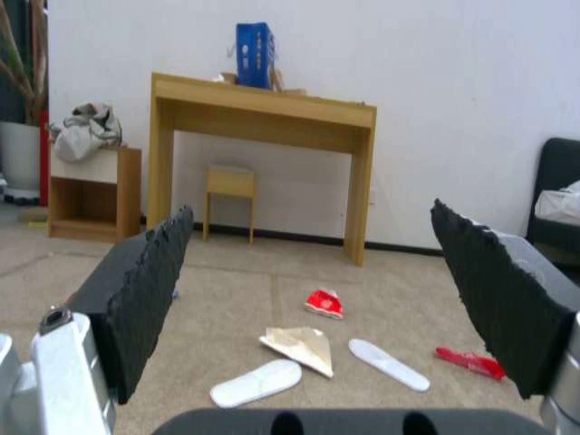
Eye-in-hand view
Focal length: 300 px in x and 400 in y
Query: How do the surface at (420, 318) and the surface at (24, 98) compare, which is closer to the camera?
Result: The surface at (420, 318) is nearer the lens.
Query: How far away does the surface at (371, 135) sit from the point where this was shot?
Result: The camera is 1.85m from the surface at (371, 135).
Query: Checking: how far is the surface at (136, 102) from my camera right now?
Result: It's 2.17m away.
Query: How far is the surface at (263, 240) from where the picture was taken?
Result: 2.22m or so.
